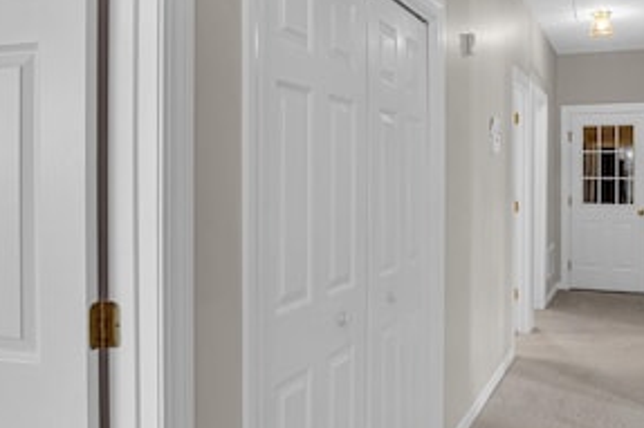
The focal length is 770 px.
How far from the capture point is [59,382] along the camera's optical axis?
139cm

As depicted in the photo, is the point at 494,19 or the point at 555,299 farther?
the point at 555,299

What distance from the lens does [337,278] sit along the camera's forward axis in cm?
235

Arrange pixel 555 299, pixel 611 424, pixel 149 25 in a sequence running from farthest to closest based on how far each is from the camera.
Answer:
1. pixel 555 299
2. pixel 611 424
3. pixel 149 25

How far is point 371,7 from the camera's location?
8.50ft

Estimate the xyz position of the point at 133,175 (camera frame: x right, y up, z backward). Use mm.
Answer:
(-345, 70, -1365)

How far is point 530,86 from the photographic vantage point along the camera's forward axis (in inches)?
253

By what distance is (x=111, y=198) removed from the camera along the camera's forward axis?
4.55 feet

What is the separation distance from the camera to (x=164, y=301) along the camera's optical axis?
1382 millimetres

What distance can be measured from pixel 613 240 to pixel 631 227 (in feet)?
0.77

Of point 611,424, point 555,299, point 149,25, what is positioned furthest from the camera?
point 555,299

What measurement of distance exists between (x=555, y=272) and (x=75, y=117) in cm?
796

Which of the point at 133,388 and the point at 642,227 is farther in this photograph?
the point at 642,227

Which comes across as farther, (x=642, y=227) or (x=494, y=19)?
(x=642, y=227)

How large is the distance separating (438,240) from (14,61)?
2251mm

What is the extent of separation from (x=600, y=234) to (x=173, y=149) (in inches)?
323

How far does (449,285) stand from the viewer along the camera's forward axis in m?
3.66

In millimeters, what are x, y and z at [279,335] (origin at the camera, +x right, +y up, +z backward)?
(-113, -304, -1956)

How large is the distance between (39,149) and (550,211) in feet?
24.7

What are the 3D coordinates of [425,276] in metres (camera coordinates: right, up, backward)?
(0.41, -0.25, -3.25)

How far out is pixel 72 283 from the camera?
1.37m

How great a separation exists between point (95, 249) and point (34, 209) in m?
0.15

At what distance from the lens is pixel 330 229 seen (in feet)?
7.44
